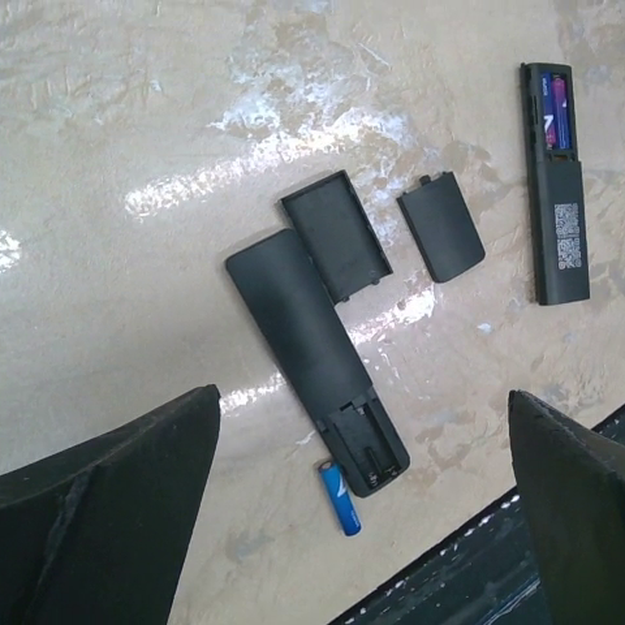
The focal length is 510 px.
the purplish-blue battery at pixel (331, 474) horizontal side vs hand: left
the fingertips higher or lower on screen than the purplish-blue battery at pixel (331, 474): higher
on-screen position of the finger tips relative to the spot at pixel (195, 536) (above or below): above
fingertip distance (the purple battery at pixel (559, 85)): 26.2 cm
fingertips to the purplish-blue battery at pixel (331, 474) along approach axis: 3.7 cm
